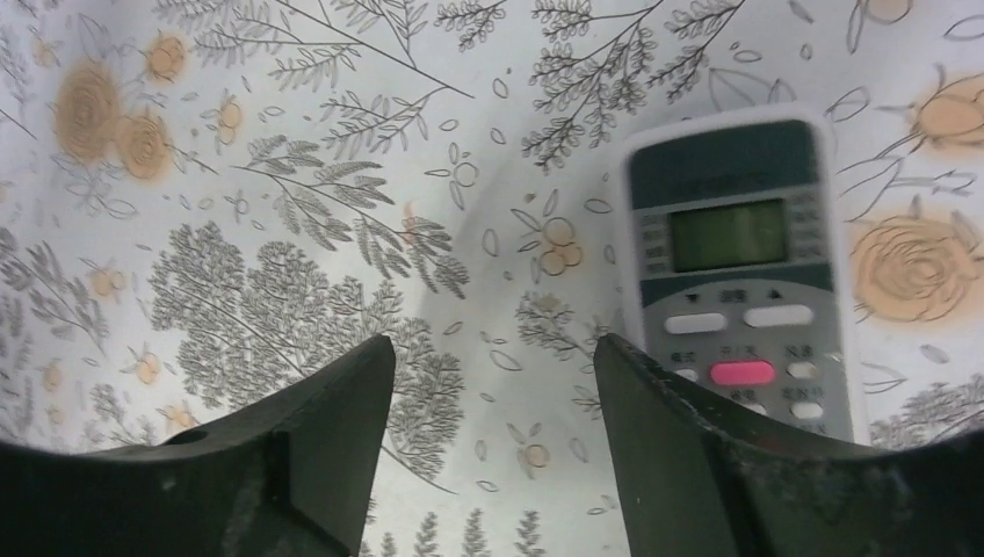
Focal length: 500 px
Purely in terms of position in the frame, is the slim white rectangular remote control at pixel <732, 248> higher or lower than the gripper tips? In the frame, the slim white rectangular remote control at pixel <732, 248> appears higher than the gripper tips.
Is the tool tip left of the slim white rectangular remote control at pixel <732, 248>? Yes
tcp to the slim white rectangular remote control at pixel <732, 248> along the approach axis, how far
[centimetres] 1.4 cm in the pointing direction.
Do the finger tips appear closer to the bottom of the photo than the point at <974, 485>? No.
